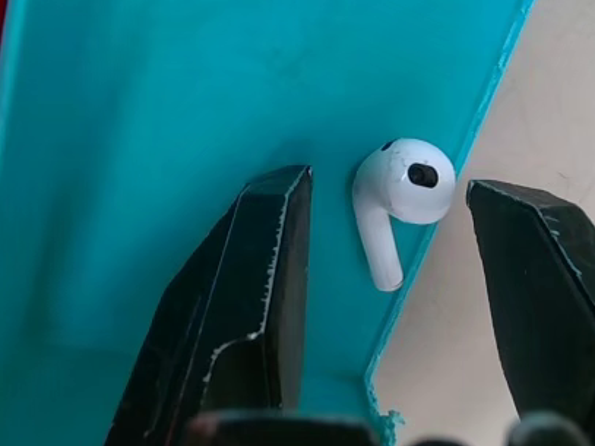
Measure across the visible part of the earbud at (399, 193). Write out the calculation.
Real span ~ 2.5 cm
Endpoints: (364, 251), (431, 143)
Span in pixels = sqrt((431 - 364)**2 + (251 - 143)**2) = 127 px
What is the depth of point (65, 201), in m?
0.102
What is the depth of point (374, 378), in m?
0.125
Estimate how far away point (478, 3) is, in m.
0.104
